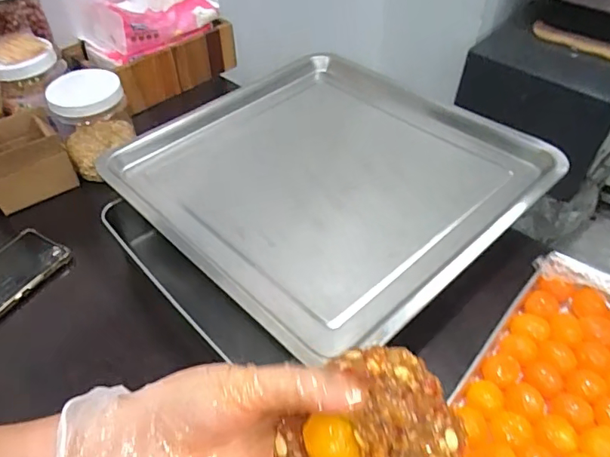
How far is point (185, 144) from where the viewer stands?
63.3cm

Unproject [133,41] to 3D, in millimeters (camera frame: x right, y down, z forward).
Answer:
(-274, -299, 777)

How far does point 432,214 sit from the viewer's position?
1.735 feet

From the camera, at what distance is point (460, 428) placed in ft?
0.824

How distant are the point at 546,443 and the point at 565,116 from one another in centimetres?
89.7

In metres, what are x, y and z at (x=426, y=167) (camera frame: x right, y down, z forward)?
(0.138, -0.069, 0.571)

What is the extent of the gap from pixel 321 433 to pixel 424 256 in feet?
0.912

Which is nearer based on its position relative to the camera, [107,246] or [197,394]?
[197,394]

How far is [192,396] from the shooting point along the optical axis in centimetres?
23.9

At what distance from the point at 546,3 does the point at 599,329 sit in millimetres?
943

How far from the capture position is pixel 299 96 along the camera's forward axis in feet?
2.320

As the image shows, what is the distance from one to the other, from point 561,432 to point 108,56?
0.792 meters

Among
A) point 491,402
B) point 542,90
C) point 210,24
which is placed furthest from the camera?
point 542,90

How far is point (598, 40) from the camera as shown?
114.5 cm

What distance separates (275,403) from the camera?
233mm

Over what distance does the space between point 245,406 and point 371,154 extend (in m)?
0.406

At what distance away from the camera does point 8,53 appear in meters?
0.637

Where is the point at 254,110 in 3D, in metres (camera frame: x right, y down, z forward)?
(-0.070, -0.164, 0.685)

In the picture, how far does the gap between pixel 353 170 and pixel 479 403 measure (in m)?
0.270

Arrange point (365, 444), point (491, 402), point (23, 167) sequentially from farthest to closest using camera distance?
1. point (23, 167)
2. point (491, 402)
3. point (365, 444)

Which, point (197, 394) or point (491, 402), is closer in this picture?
point (197, 394)

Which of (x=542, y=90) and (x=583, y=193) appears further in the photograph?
(x=583, y=193)

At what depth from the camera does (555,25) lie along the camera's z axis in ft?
3.800
